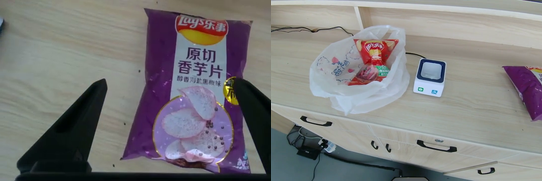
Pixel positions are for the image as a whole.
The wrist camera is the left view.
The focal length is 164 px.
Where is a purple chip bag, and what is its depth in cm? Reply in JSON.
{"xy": [194, 100], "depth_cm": 19.9}
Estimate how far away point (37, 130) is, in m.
0.24
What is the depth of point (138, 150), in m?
0.20
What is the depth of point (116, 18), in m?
0.28
